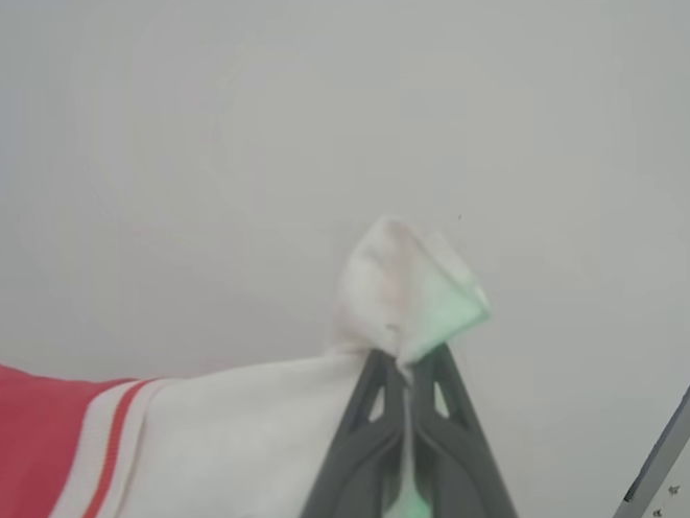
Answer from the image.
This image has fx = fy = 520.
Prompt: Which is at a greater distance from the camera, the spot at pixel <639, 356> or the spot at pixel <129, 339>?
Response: The spot at pixel <129, 339>.

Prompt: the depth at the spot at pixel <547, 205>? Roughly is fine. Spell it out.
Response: Fifteen inches.

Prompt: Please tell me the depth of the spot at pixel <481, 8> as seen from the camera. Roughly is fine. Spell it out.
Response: Fourteen inches.

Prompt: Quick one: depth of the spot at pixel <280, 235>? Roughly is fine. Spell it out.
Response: Seventeen inches.

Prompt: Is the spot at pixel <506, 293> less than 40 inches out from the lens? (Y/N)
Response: Y.

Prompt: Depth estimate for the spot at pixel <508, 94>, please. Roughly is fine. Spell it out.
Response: Fourteen inches.

